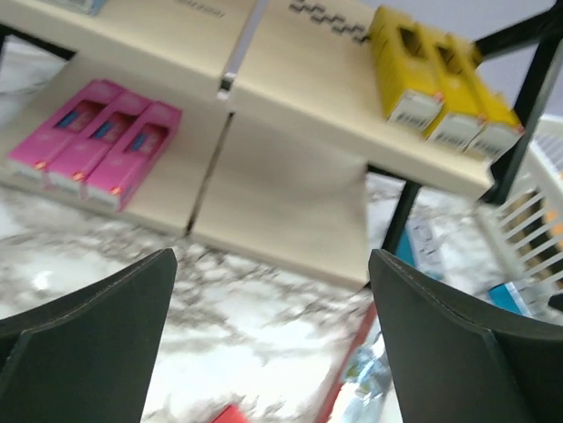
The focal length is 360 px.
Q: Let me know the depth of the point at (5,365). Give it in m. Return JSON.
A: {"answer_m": 0.062}
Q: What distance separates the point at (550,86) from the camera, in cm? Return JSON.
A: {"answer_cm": 30.5}
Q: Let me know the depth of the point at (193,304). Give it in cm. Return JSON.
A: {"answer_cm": 39.3}
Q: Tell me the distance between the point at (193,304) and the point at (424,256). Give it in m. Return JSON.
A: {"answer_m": 0.316}
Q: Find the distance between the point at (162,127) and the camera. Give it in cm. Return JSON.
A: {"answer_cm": 45.0}
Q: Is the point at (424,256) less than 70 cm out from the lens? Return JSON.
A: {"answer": true}
